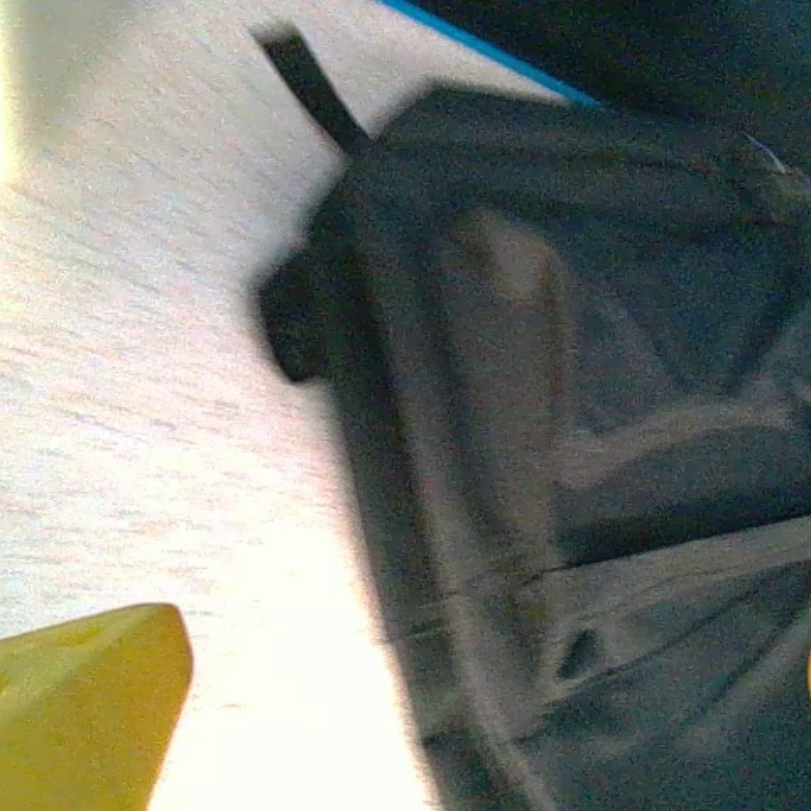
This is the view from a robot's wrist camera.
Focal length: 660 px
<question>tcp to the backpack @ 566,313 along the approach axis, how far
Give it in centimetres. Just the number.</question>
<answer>19</answer>
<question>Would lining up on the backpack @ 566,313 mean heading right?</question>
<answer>yes</answer>
